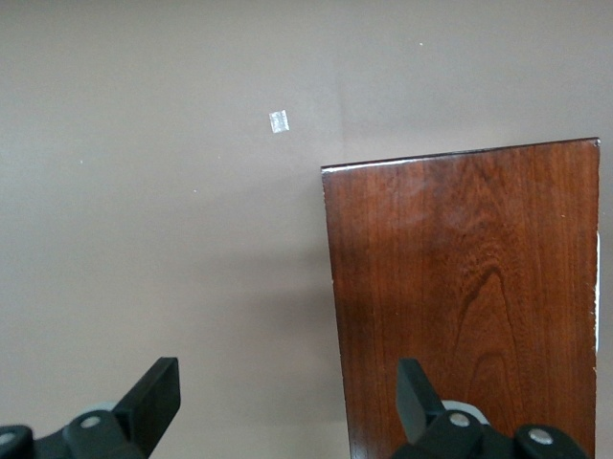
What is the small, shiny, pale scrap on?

The small, shiny scrap is on the plain grey surface.

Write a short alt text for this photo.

A reddish-brown wood-grain panel against a plain grey surface, with black gripper fingers at the bottom edge.

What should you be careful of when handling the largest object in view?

Avoid chipping its worn edges further.

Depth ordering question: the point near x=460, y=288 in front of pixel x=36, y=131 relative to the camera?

Yes

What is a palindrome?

A palindrome is a word or phrase that reads the same forwards and backwards, such as "level".

